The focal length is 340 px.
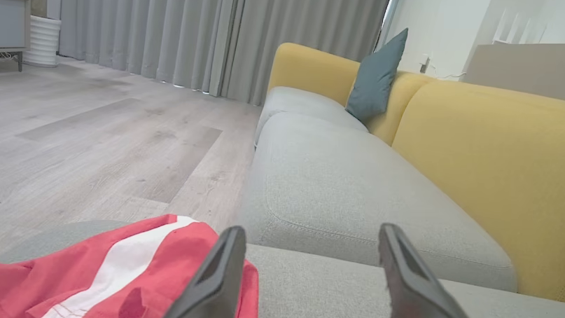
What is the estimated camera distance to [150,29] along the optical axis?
11.700 feet

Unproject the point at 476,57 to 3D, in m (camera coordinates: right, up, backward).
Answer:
(0.973, 0.508, -1.711)

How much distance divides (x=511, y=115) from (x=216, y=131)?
181.9cm

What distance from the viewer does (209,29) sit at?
141.09 inches

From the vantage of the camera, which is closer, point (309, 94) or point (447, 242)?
point (447, 242)

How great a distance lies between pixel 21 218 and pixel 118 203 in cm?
26.6

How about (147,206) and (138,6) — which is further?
(138,6)

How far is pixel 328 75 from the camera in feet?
9.122

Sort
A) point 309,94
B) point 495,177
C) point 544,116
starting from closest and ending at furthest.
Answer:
point 544,116 → point 495,177 → point 309,94

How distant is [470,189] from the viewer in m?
0.931

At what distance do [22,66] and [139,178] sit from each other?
1.933 metres

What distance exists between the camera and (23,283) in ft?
0.868

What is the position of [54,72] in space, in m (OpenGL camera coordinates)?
(-1.756, 0.661, -2.857)

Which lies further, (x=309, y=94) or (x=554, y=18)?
(x=309, y=94)

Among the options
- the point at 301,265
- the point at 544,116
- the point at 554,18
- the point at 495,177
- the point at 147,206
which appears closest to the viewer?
the point at 301,265

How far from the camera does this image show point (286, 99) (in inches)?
79.85

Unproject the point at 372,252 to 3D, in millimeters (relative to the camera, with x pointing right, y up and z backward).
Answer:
(160, -166, -583)

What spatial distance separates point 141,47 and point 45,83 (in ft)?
4.343

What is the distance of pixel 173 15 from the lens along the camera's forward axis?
11.631 ft

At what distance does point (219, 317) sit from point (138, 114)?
7.888 ft

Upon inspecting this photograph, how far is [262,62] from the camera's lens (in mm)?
3680

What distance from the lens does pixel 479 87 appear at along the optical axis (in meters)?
1.167

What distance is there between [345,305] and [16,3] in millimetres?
3001
